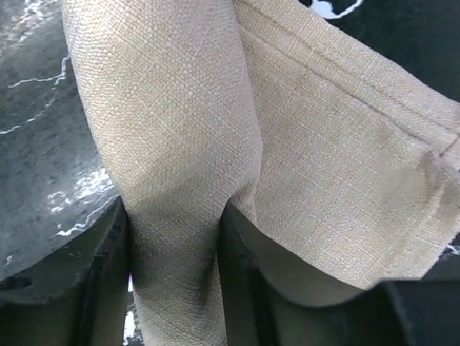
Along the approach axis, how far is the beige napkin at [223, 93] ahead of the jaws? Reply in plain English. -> Along the gripper's pointing direction, the beige napkin at [223, 93] lies ahead of the fingertips by 0.010 meters.
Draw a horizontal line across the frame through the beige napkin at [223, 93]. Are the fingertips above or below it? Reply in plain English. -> In the frame, the fingertips are below the beige napkin at [223, 93].
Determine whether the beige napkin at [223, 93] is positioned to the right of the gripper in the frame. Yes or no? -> Yes.
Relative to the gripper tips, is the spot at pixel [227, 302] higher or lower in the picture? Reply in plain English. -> The spot at pixel [227, 302] is lower in the picture.
